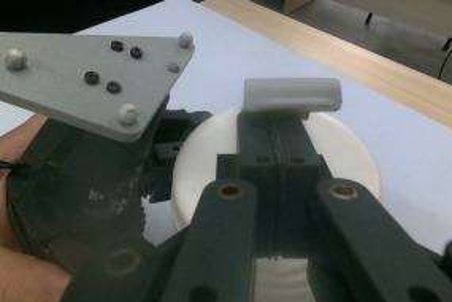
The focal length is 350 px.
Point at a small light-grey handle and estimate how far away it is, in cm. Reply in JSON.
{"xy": [291, 94], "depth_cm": 10.2}
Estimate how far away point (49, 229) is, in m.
0.12
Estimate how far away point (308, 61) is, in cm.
39.5
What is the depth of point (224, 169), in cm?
8.9
